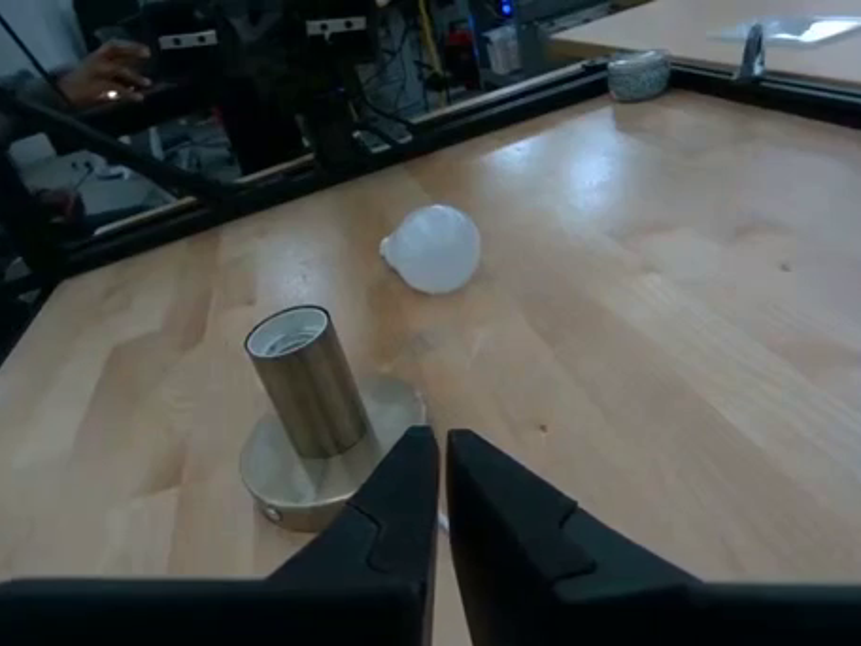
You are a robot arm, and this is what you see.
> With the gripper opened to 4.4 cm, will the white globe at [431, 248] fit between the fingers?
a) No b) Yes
a
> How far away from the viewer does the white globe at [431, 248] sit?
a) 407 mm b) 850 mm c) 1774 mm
a
